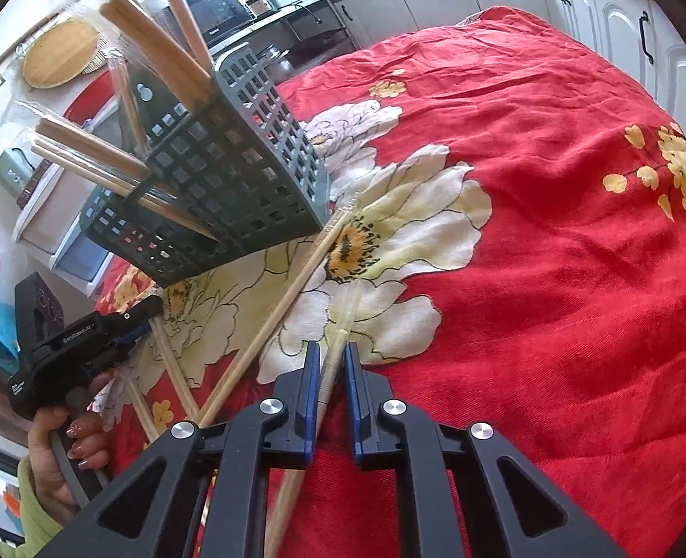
Along the depth axis, the spot at pixel <387, 134> lies beyond the spot at pixel <484, 141> by 0.049 m.
Of the spot at pixel <99, 180> and the spot at pixel <367, 448>, the more distant from the viewpoint is the spot at pixel <99, 180>.
Measured point to point, the spot at pixel <387, 134> and the spot at pixel <527, 78> are 0.140 m apart.
In this image, the depth of the spot at pixel <220, 306> is roughly 0.175 m.
From the viewpoint of this photo, the spot at pixel <527, 78> is 0.155 m away.
From where the picture was taken, the spot at pixel <299, 317> is about 0.146 m away.
distance from the spot at pixel <484, 141> to the spot at pixel <367, 448> is roughly 0.170 m
